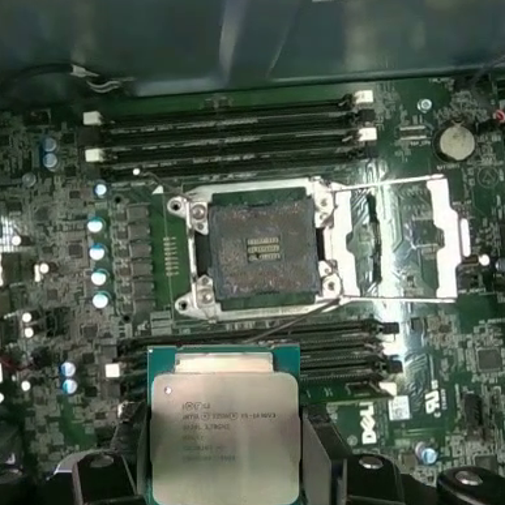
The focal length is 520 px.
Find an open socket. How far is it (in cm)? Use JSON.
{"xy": [261, 251], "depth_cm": 28.8}
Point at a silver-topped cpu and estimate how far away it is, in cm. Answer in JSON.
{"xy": [225, 439], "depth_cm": 14.8}
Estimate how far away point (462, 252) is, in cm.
23.7
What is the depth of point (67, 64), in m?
0.242
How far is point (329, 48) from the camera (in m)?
0.246
